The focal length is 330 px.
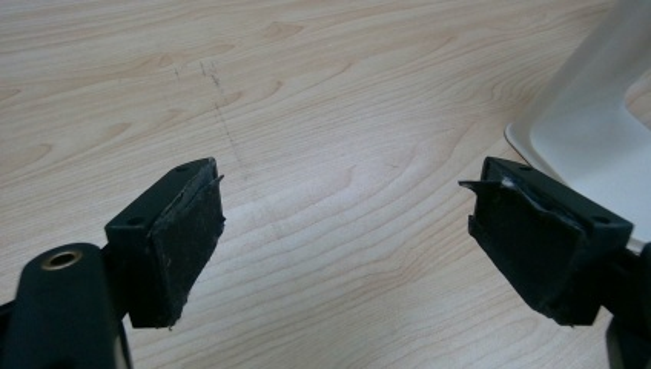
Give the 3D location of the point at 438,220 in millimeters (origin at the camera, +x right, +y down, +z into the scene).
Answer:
(73, 23, 215)

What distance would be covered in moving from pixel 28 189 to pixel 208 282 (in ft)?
0.432

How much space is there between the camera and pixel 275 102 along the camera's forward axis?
0.259 m

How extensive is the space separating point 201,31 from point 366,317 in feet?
0.896

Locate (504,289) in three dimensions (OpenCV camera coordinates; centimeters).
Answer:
(10.5, 6.2, 19.5)

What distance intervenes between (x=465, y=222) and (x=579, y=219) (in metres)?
0.150

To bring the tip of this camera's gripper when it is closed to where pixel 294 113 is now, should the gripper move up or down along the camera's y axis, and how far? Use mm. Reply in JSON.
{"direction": "up", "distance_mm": 50}

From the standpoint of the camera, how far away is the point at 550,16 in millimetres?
352

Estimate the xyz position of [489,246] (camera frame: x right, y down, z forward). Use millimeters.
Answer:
(49, 19, 100)

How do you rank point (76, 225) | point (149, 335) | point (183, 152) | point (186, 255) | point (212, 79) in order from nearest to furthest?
1. point (186, 255)
2. point (149, 335)
3. point (76, 225)
4. point (183, 152)
5. point (212, 79)

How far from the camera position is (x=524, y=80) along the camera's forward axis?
0.294 meters

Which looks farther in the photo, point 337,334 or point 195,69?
point 195,69

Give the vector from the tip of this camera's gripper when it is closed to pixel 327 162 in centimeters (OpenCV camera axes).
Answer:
(-0.3, -1.1, 12.5)

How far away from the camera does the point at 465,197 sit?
0.743 feet

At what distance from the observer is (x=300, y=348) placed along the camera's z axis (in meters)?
0.171

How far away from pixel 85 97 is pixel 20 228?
0.347 ft

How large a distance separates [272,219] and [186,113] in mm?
110

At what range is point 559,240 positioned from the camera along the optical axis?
0.246ft

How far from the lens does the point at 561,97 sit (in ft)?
0.700

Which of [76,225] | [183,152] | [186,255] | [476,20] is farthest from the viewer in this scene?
[476,20]

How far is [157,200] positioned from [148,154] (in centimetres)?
16.8

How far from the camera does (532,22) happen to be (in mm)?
344

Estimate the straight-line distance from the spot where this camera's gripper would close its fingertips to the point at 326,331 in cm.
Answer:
10.7

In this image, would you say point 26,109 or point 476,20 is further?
point 476,20

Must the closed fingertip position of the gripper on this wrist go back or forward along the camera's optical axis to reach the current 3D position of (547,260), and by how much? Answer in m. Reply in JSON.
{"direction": "back", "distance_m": 0.030}

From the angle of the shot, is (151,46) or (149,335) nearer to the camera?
(149,335)

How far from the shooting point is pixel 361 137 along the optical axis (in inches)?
9.71
